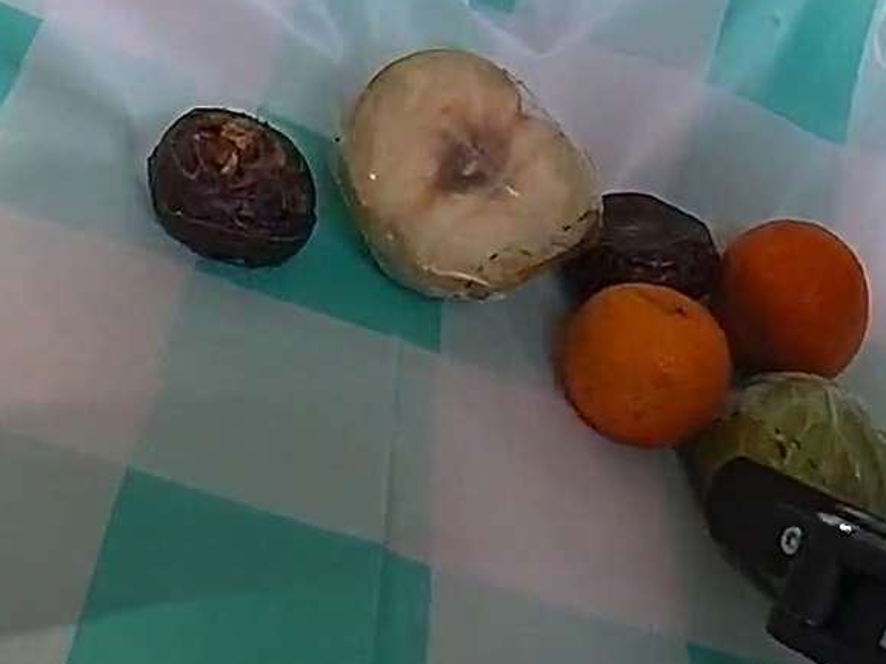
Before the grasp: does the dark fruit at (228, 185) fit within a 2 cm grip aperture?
No
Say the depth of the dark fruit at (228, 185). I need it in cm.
19.3 cm
